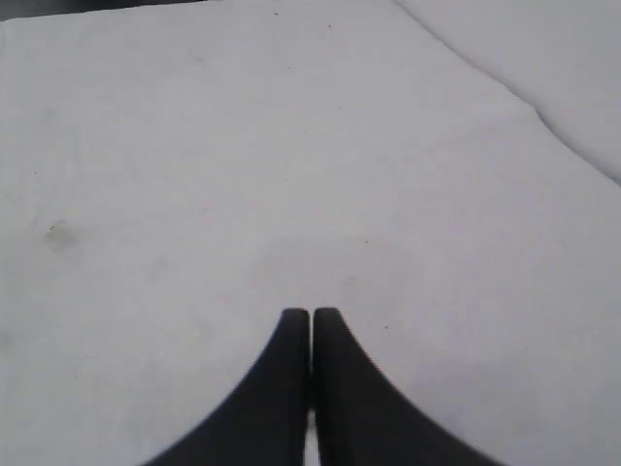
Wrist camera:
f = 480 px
Operator: How far off is the spot at pixel 330,391 from whoever took this picture? I need it in meters. Round it.
Robot: The depth is 0.08 m.
Operator: How far off is the spot at pixel 265,392 from whoever took this picture? I need it in meters. Round it.
Robot: The depth is 0.08 m.
Operator: How far off is the spot at pixel 197,367 from whoever took this picture? I need it in meters. Round it.
Robot: The depth is 0.22 m.
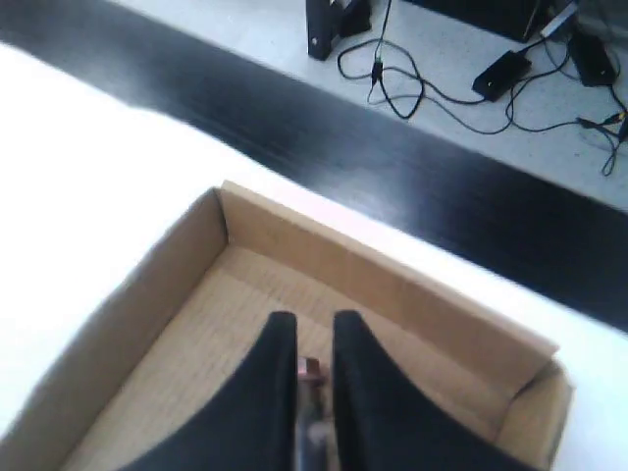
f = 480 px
Operator: How far off is the spot at pixel 434,24 from whoever took this picture? I need it in meters. Round it.
Robot: The depth is 1.38 m.
Operator: How far off is the spot at pixel 212,359 from whoever took this picture? I need it in meters. Round it.
Robot: The depth is 0.20 m.
Operator: How far off is the spot at pixel 269,369 from whoever took this picture? I need it in meters. Round it.
Robot: The depth is 0.09 m.
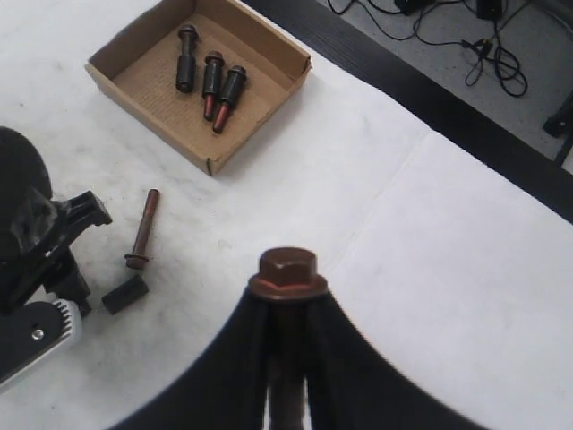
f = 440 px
Operator: How far off is the spot at pixel 336,382 from whoever took this picture? I need it in meters. Round it.
Robot: The depth is 0.07 m.
Operator: How far off is the spot at pixel 482,313 from whoever took this picture? I need it in meters. Round it.
Robot: The depth is 0.41 m.
Operator: How far off is the spot at pixel 472,120 from whoever took this picture? I need it in meters. Round it.
Robot: The depth is 0.48 m.
